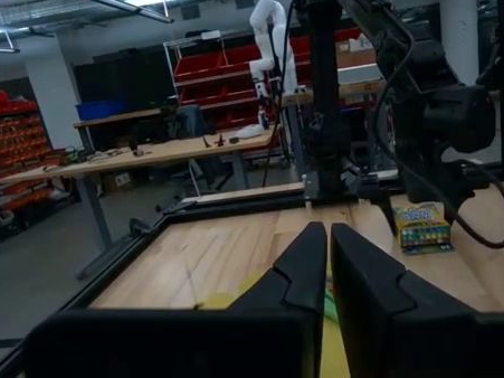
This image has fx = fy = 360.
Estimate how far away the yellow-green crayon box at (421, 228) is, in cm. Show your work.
Physical span ≈ 7.3 cm
Edges: (398, 232), (449, 225)
Span in the image = √((449 − 398)² + (232 − 225)²) = 51 px
Distance = focal length × physical span ÷ span in the image = 360 × 7.3 ÷ 51 = 51.5 cm
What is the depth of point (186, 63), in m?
4.513
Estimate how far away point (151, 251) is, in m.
0.705
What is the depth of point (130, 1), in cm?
497.3
